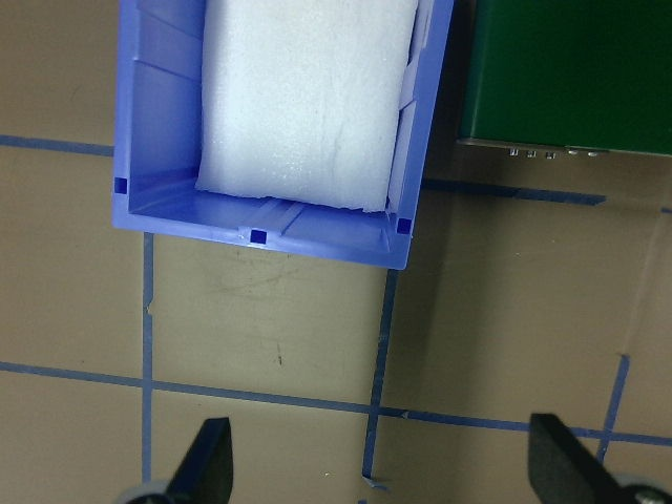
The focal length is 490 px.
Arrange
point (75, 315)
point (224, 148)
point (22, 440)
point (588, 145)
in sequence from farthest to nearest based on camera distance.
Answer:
point (22, 440), point (75, 315), point (224, 148), point (588, 145)

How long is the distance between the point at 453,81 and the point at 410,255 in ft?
0.540

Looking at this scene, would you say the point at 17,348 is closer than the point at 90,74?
No

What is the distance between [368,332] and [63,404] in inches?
13.83

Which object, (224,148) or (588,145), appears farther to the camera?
(224,148)

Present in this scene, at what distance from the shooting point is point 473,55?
37.4 cm

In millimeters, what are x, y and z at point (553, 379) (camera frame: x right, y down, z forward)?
(216, 132, 507)

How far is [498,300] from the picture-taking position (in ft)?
1.599

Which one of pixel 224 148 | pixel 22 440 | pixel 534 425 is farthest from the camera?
pixel 22 440

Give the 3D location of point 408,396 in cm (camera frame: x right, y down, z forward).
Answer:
(6.8, 15.3, 52.0)

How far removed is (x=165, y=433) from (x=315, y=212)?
0.320m

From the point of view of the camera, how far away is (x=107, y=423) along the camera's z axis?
0.549m

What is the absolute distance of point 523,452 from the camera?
1.741 feet

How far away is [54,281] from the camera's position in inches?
19.95

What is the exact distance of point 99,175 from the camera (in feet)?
1.557

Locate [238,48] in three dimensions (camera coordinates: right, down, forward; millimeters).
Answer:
(-89, -170, 411)

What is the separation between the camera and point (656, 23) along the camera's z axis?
35.4 cm

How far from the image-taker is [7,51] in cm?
44.8

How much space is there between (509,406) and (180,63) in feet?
1.489

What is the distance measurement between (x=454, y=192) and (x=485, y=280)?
0.308 ft

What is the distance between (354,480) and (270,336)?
195mm

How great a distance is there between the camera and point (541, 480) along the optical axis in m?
0.130

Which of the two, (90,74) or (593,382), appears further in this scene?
(593,382)
